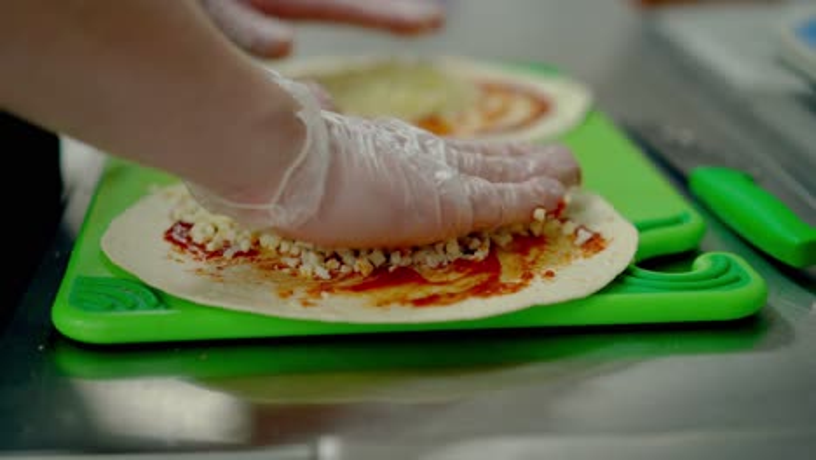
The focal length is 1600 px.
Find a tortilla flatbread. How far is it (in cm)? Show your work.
Position in the image: (379, 290)
Endpoints: (117, 263), (630, 258)
Size in the image = sqrt((630 - 117)**2 + (263 - 258)**2) = 513 px
True size ~ 24.4 cm
Distance = focal length * true size / size in the image = 1600 * 24.4 / 513 = 76.1 cm
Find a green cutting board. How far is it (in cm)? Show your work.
Position in the image: (623, 302)
Endpoints: (58, 291), (743, 260)
Size in the image = sqrt((743 - 58)**2 + (291 - 260)**2) = 686 px
True size ~ 32.2 cm
Distance = focal length * true size / size in the image = 1600 * 32.2 / 686 = 75.1 cm
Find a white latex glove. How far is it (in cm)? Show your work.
Position in the image: (394, 182)
Endpoints: (189, 185), (579, 178)
Size in the image = sqrt((579 - 189)**2 + (185 - 178)**2) = 390 px
True size ~ 18.1 cm
Distance = focal length * true size / size in the image = 1600 * 18.1 / 390 = 74.3 cm
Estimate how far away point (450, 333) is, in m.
0.737
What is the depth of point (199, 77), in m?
0.680
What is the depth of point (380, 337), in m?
0.736
